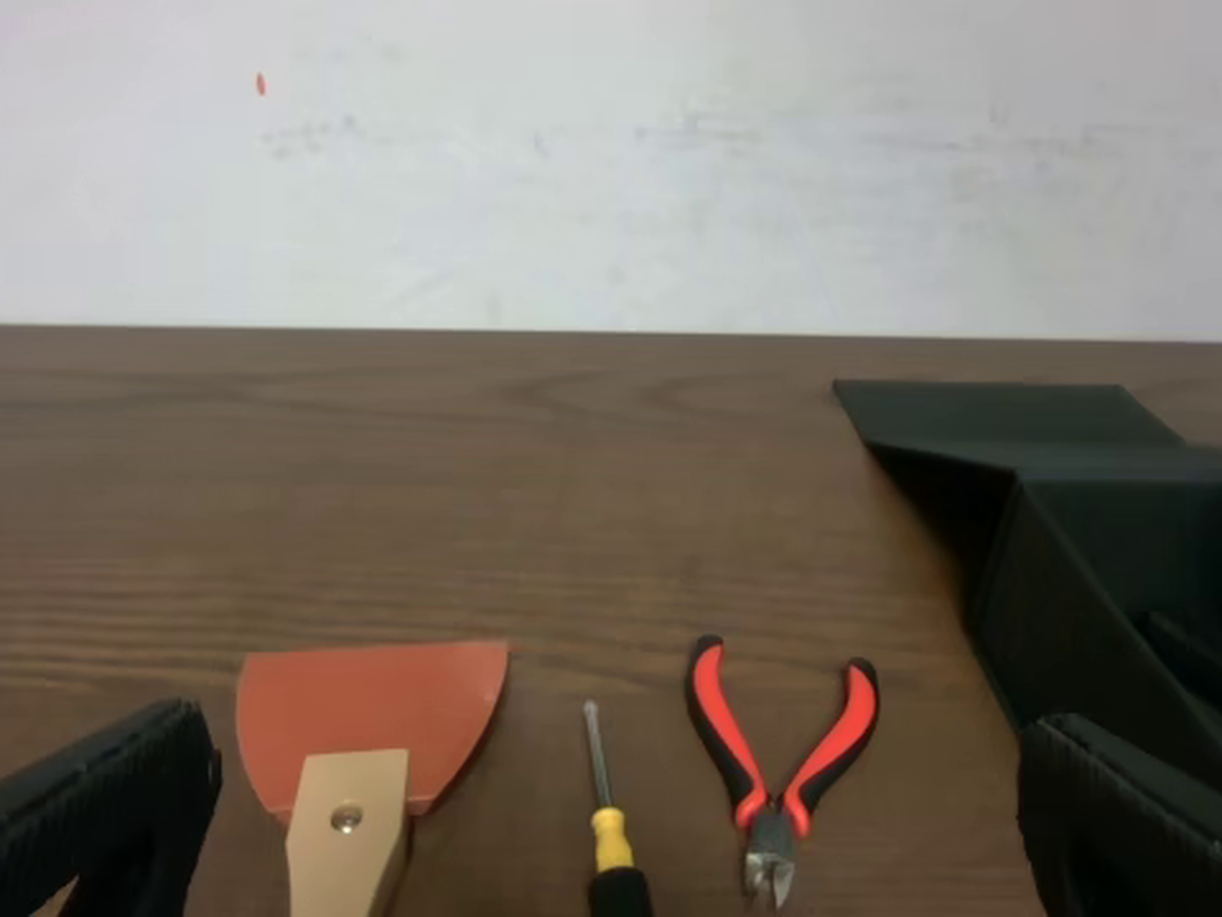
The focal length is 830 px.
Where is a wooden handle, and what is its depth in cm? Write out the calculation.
Location: (347, 824)
Edges: (288, 832), (403, 832)
Size in the image = 403 - 288 = 115 px
Physical size: about 3.4 cm
Distance from the camera = focal length * physical size / size in the image = 830 * 3.4 / 115 = 24.5 cm
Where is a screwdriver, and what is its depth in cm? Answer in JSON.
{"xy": [625, 877], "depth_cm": 24.3}
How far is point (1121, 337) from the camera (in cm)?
66.8
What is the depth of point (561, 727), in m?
0.308
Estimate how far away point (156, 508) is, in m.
0.421
